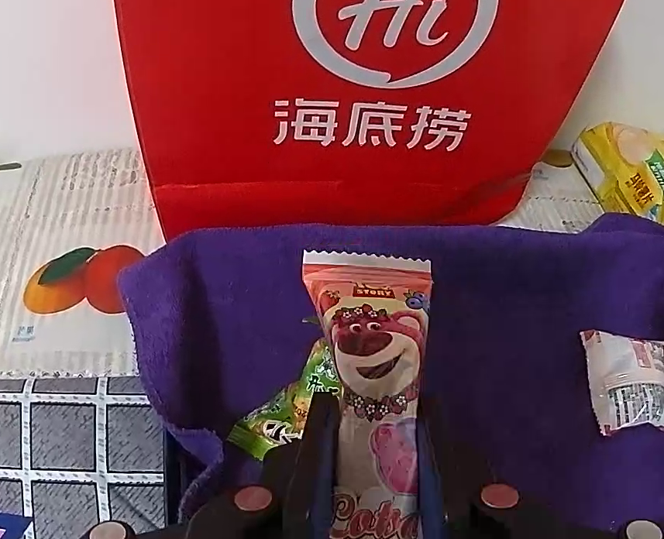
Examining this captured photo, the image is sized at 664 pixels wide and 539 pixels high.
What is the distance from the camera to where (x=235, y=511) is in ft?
0.24

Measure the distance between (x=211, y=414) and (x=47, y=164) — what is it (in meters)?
0.24

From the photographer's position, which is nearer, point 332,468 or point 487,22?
point 332,468

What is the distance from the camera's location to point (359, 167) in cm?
24.0

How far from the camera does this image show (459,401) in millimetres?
229

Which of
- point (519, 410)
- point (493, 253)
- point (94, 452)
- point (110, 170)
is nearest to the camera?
point (94, 452)

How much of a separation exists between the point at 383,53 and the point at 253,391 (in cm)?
16.3

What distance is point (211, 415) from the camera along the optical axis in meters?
0.20

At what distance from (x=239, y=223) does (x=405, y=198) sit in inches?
3.64

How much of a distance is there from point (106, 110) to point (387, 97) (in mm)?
210

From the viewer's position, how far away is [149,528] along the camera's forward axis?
0.581 feet

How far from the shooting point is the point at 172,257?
224 millimetres

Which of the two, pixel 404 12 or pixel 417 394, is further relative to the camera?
pixel 404 12

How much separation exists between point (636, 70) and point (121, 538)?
1.558ft

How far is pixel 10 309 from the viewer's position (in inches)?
9.26

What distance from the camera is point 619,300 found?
0.27m

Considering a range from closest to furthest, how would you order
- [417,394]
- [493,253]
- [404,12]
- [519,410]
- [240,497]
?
[240,497]
[417,394]
[404,12]
[519,410]
[493,253]

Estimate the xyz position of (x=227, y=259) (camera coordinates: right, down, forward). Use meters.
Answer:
(-0.052, -0.005, 0.234)

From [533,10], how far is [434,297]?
6.20 inches

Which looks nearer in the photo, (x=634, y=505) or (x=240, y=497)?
(x=240, y=497)

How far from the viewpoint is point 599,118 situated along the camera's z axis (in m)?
0.38

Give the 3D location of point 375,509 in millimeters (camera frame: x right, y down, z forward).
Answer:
(8, 51, 91)

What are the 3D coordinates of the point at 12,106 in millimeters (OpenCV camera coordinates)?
(-234, -119, 274)
